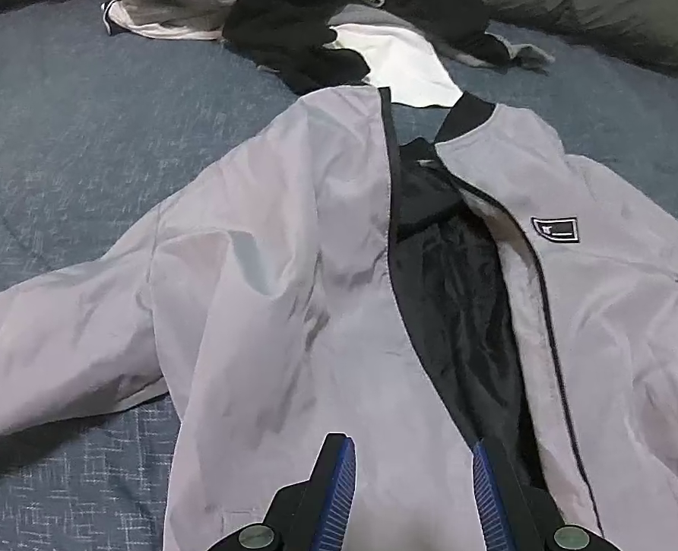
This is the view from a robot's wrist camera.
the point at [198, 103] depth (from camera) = 0.462 m
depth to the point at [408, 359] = 0.309 m
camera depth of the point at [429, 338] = 0.322 m
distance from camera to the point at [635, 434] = 0.294 m
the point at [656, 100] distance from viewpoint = 0.718 m
